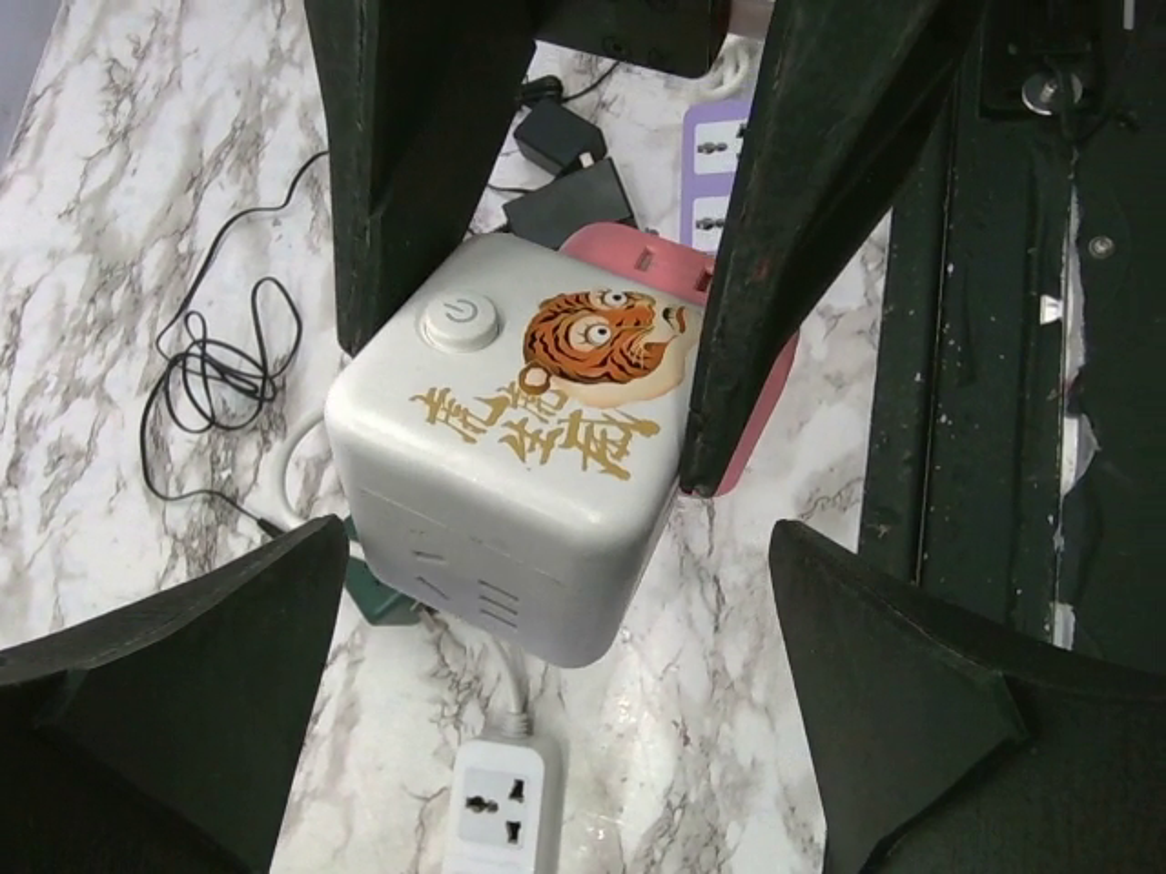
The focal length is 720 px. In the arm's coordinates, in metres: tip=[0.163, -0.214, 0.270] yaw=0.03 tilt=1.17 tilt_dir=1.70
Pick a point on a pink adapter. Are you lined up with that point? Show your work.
Pink adapter: at (653, 263)
Spot straight below the gripper: (556, 536)
Error right in the picture ≈ 0.025 m
Error up in the picture ≈ 0.052 m
Picture right, in the arm's axes = (cos(yaw), sin(yaw)) = (cos(0.03), sin(0.03)) = (1.000, 0.030)
Picture up, in the arm's axes = (-sin(yaw), cos(yaw)) = (-0.030, 1.000)
Move = error right * picture right + error up * picture up = 0.025 * (1.000, 0.030) + 0.052 * (-0.030, 1.000) = (0.023, 0.053) m
Goal = tip + move = (0.163, -0.214) + (0.023, 0.053) = (0.186, -0.161) m
Distance to move = sqrt(0.023^2 + 0.053^2) = 0.058 m
Lined up (within 0.02 m)? 0.058 >= 0.02, so no
